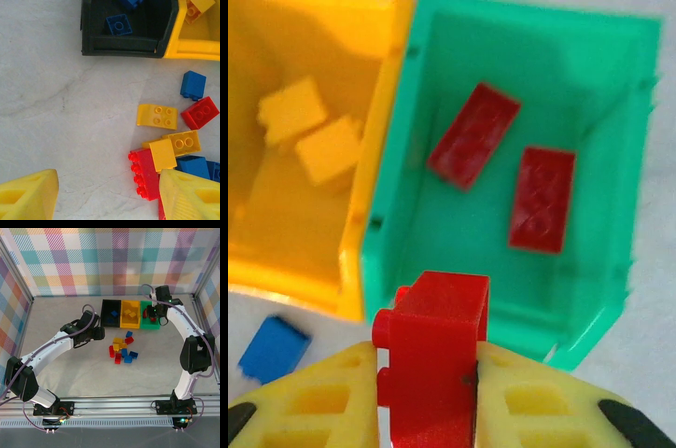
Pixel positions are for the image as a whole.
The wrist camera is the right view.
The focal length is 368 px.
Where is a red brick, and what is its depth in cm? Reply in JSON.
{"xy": [439, 317], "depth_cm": 7.6}
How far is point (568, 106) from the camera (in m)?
0.24
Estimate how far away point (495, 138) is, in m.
0.23
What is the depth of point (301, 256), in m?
0.26
